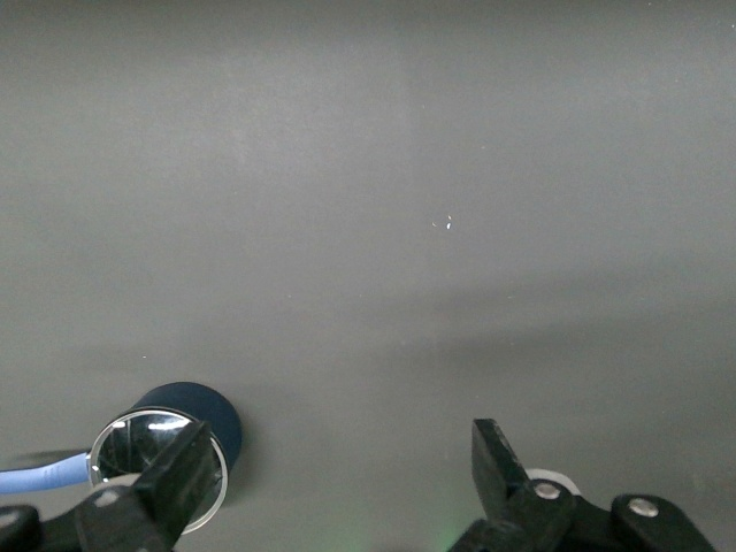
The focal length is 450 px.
From the viewpoint of this photo, pixel (43, 167) is 55.6 cm away.
The z-distance from the camera to pixel (564, 505) is 10.0 cm.
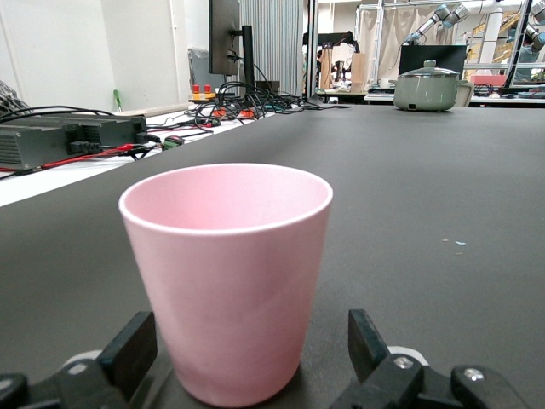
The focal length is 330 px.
From the viewpoint of this photo, pixel (170, 26) is 237.5 cm away.
The z-distance from the camera to pixel (77, 48) is 231.4 cm.
